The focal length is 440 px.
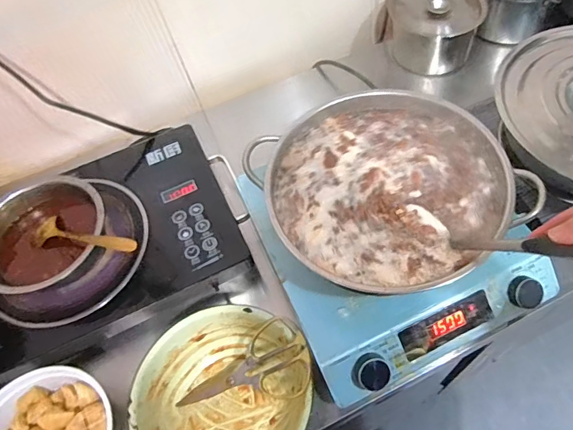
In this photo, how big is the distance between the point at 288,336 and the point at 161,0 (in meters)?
0.564

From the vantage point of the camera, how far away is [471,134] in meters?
0.580

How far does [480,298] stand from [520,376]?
942 millimetres

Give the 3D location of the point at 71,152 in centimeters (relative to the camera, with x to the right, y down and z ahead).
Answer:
(-39.3, -11.5, 86.3)

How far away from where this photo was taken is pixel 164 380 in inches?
22.88

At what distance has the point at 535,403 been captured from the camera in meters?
1.222

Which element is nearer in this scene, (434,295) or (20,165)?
(434,295)

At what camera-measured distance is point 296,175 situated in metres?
0.587

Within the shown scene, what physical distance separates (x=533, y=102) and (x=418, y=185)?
0.629 feet

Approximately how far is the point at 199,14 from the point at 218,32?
46mm

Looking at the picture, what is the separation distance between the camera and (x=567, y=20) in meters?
0.863

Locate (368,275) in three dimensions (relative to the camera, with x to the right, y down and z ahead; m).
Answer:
(0.094, 0.068, 0.482)

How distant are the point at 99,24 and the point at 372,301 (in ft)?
1.951

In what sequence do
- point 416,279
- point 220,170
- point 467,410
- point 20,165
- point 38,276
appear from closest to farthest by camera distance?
1. point 416,279
2. point 38,276
3. point 220,170
4. point 20,165
5. point 467,410

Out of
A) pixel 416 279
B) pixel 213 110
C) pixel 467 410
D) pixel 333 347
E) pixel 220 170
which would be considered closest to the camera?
pixel 416 279

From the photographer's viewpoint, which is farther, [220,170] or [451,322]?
[220,170]

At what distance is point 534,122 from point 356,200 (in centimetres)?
25.6

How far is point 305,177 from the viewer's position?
583 millimetres

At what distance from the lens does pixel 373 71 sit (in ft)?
3.271

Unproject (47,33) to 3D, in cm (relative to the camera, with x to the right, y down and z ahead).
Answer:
(-34.7, -26.7, 69.3)

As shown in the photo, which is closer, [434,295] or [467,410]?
[434,295]

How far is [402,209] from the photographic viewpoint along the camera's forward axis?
1.714 feet

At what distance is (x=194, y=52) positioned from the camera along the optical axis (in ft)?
2.689
